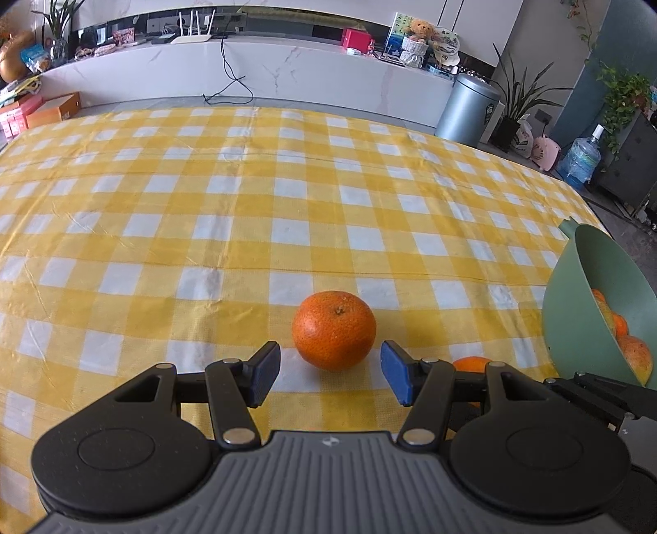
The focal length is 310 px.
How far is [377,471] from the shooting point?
0.050 metres

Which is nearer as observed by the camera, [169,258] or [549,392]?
[549,392]

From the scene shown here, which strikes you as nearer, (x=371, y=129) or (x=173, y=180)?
(x=173, y=180)

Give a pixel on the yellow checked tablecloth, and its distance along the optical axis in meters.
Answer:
[205,230], 0.226 meters

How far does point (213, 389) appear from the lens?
7.9cm

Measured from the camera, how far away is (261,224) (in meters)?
0.241

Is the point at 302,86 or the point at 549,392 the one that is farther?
the point at 302,86

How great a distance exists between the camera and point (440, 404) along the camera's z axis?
72mm

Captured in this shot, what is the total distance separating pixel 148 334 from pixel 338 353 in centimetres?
11.8

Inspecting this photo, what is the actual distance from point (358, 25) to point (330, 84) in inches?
17.98

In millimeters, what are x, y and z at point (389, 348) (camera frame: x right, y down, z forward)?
(27, 33, 132)

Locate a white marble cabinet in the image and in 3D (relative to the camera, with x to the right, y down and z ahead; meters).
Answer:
[288, 70], at (-0.206, -1.015, 1.273)

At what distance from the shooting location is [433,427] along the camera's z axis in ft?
0.205

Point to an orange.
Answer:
(335, 331)

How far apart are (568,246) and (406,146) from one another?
25.9cm

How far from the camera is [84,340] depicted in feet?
0.489

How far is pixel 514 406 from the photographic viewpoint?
0.064m

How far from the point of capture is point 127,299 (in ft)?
0.576

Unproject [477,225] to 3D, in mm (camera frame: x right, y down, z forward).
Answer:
(165, -55, 310)

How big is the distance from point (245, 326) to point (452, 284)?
0.168 m
